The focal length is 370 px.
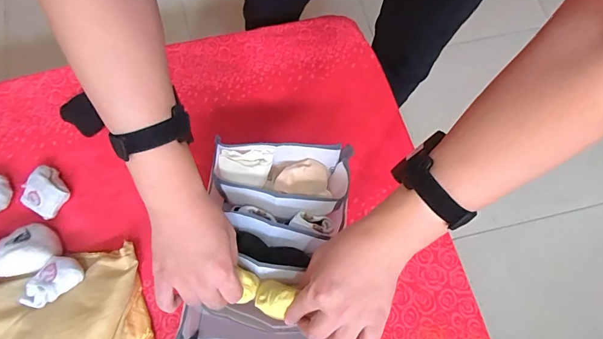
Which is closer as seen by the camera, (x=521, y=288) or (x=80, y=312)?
(x=80, y=312)

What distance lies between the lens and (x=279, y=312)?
0.436 metres

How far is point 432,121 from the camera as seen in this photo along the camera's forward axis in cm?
127.2

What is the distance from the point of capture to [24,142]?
0.593m

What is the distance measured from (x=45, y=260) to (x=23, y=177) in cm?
15.6

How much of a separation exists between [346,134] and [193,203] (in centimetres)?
32.5

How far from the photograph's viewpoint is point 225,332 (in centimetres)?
52.1

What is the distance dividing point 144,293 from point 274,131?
0.321m

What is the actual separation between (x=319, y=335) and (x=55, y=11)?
0.369m

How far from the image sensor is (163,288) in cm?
37.7

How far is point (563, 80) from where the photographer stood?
0.282m

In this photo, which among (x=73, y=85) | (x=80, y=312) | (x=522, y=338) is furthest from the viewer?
(x=522, y=338)

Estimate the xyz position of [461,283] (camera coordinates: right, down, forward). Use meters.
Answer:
(0.225, 0.163, 0.548)

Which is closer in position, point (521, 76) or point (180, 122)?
point (521, 76)

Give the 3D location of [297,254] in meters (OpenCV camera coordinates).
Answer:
(-0.007, 0.117, 0.506)

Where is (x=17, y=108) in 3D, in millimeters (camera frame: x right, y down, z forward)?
(-492, -105, 606)

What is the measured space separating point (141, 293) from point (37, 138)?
1.071 ft

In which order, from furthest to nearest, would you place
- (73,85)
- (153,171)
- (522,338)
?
(522,338)
(73,85)
(153,171)

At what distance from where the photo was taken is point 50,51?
1.296 metres

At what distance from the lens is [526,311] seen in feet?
3.909

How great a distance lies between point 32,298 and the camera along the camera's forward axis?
46.8 cm

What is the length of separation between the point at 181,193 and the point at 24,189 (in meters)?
0.364

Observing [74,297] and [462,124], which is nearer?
[462,124]
